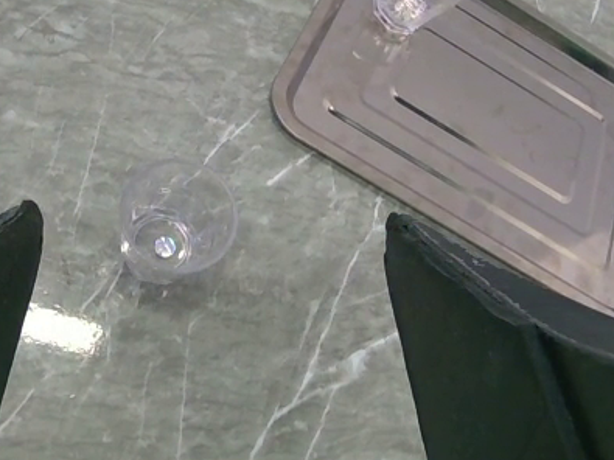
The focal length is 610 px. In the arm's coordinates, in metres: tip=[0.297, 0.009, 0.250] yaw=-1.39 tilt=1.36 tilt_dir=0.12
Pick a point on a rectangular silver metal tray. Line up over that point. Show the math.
Rectangular silver metal tray: at (502, 128)
Going straight down, the gripper lands at: (107, 358)
Error right in the picture ≈ 0.305 m
Error up in the picture ≈ 0.200 m
Picture right, in the arm's axes = (cos(yaw), sin(yaw)) = (cos(-1.39), sin(-1.39)) = (0.180, -0.984)
Picture up, in the arm's axes = (-sin(yaw), cos(yaw)) = (0.984, 0.180)
Move = error right × picture right + error up × picture up = 0.305 × (0.180, -0.984) + 0.200 × (0.984, 0.180) = (0.252, -0.264) m
Target = tip + move = (0.297, 0.009) + (0.252, -0.264) = (0.549, -0.255) m
Length of the move = √(0.252² + (-0.264)²) = 0.365 m
Lined up already (within 0.02 m)? 0.365 ≥ 0.02, so no
